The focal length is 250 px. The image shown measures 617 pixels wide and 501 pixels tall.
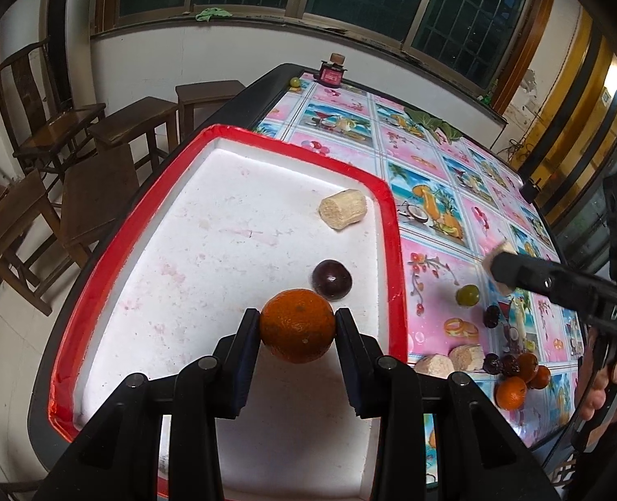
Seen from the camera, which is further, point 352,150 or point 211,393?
point 352,150

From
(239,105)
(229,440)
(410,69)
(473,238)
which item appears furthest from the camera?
(410,69)

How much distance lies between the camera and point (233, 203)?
214mm

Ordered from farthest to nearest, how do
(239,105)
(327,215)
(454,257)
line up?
(239,105)
(454,257)
(327,215)

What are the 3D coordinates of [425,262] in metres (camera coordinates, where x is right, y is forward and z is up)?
(0.127, 0.250, -0.013)

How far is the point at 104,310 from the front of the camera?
121 millimetres

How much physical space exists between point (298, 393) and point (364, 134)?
0.40 m

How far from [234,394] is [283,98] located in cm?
48.4

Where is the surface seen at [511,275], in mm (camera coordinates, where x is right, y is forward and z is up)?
(120, 111, -15)

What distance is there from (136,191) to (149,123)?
0.87 meters

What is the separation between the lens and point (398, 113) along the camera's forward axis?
536mm

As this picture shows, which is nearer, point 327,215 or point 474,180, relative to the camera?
point 327,215

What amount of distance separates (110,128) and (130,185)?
0.46 metres

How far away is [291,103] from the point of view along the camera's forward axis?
404 mm

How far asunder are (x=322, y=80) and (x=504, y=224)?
20.45 inches

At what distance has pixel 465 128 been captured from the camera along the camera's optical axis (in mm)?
1200

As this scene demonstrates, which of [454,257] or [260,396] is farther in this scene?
[454,257]

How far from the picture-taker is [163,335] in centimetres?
13.5

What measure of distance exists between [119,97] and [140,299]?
74.22 inches

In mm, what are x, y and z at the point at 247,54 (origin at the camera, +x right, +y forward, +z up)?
(-313, 1016, 1059)

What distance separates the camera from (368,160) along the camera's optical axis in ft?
1.11

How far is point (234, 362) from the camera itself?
3.10 inches

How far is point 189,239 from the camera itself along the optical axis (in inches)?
7.11
